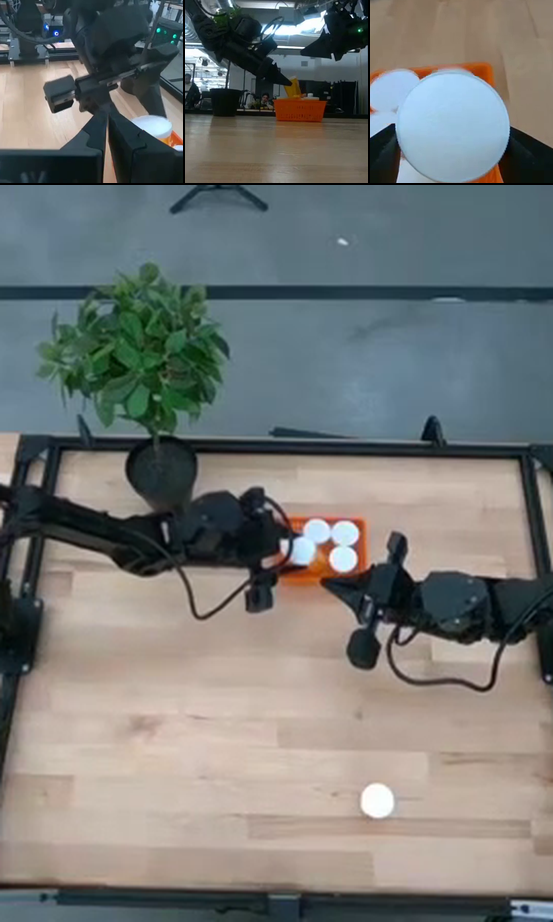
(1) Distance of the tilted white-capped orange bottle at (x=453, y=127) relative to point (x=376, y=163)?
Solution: Around 0.041 m.
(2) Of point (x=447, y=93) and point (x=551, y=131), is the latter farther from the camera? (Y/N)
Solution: Y.
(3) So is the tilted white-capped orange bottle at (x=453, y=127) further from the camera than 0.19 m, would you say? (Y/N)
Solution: N.
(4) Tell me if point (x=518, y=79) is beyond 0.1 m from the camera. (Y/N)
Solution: Y.
